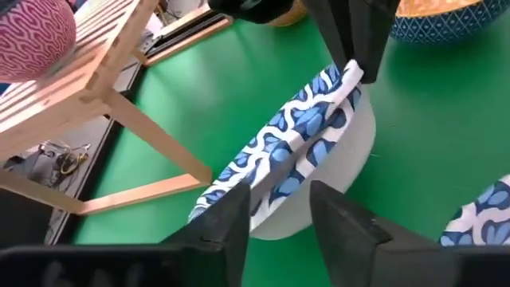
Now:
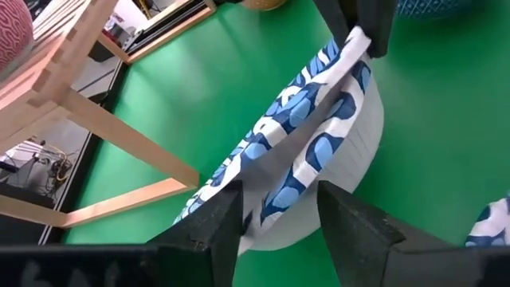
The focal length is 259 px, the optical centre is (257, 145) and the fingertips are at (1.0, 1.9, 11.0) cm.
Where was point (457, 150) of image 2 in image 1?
[440, 160]
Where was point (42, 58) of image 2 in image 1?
[89, 61]
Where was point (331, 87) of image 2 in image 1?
[337, 106]
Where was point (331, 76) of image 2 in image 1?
[336, 97]
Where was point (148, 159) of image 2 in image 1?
[168, 154]
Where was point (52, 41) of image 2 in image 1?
[97, 47]
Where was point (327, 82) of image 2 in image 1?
[333, 101]
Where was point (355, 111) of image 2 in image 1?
[345, 122]
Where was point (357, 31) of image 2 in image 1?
[353, 63]
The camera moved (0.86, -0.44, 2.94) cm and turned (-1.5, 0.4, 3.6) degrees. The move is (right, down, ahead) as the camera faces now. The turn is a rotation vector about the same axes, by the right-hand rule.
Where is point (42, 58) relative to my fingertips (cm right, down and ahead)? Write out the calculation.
Same point in image 1: (89, 61)
Lens distortion: small
Corrected for the turn = (89, 61) rotated by (1.5, -0.4, -3.6) degrees = (80, 64)
Parallax in x = 80 - 42 = 38 px
Pixels from centre = 80 - 257 = -177 px
Depth = (focal length × move right - pixels from centre × move ahead) / parallax = (259 × 0.86 - (-177) × 2.94) / 38 = (222.74 - (-520.38)) / 38 = 743.12 / 38 = 19.6 cm
Right of the camera ≈ -16.5 cm
Down from the camera ≈ -6.7 cm
From the fingertips = (right, down, depth) - fingertips = (-16.5, -6.7, 19.6) - (1.0, 1.9, 11.0) = (-17.5, -8.6, 8.6) cm
If I closed now, would that point be between the fingertips? no
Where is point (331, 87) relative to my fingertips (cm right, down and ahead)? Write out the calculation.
Same point in image 1: (337, 106)
Lens distortion: small
Corrected for the turn = (337, 106) rotated by (1.5, -0.4, -3.6) degrees = (333, 94)
Parallax in y = 94 - 87 = 7 px, too small to triangulate
Depth ≈ 9.1 cm
Right of the camera = (x - centre x) × depth / focal length = (331 - 257) × 9.1 / 259 = 2.6 cm
Down from the camera = (y - centre y) × depth / focal length = (87 - 145) × 9.1 / 259 = -2.0 cm
From the fingertips = (right, down, depth) - fingertips = (2.6, -2.0, 9.1) - (1.0, 1.9, 11.0) = (1.6, -3.9, -1.9) cm
If I closed now, would that point be between the fingertips? no
